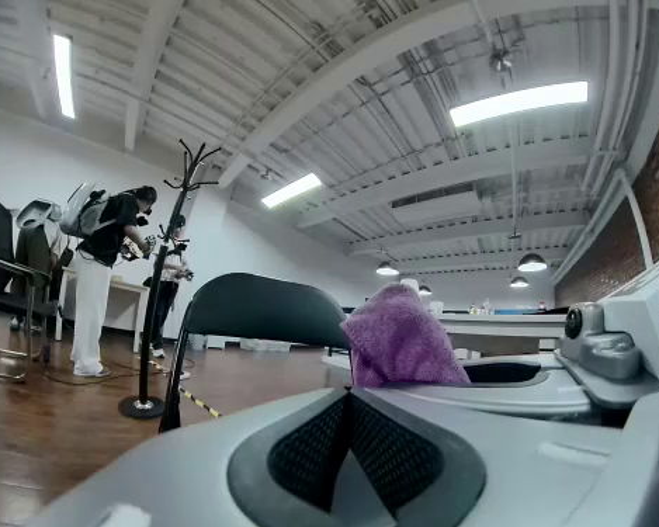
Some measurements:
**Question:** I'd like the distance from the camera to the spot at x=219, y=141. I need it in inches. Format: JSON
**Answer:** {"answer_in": 105.8}

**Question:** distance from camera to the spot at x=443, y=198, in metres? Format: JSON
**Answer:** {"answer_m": 2.980}

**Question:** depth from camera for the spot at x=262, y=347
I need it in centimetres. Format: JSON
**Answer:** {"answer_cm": 354.9}

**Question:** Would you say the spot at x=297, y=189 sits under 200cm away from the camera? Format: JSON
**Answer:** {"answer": false}

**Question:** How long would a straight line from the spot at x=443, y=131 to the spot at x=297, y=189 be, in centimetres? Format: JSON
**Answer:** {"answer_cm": 199.4}

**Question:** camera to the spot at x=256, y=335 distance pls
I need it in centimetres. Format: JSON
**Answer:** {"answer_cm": 48.8}

